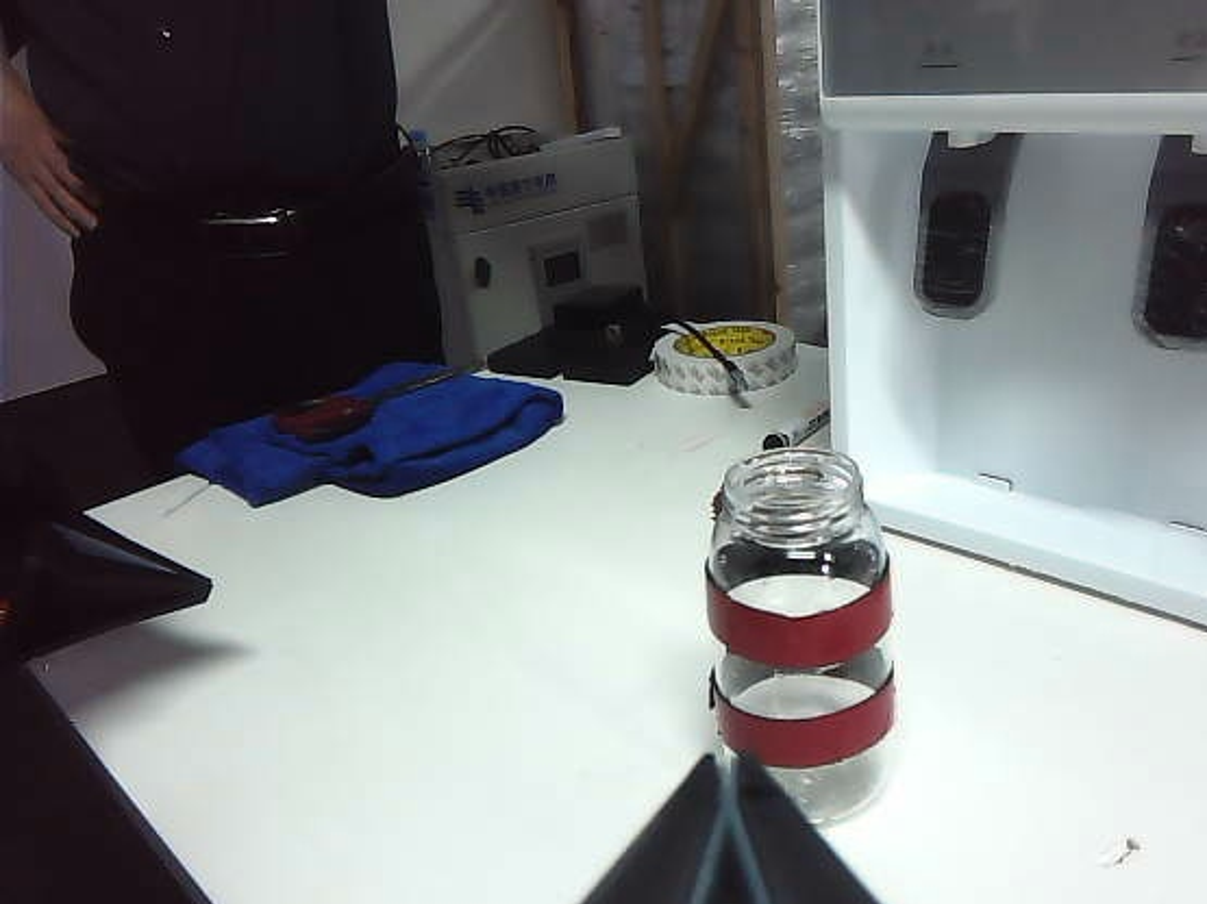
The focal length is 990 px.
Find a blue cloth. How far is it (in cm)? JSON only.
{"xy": [372, 427], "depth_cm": 70.4}
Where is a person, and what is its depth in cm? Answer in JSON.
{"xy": [220, 177], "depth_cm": 84.3}
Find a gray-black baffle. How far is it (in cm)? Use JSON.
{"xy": [957, 218], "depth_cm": 44.2}
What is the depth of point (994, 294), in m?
0.451
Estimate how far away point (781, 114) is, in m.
2.232
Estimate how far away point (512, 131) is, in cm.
230.1
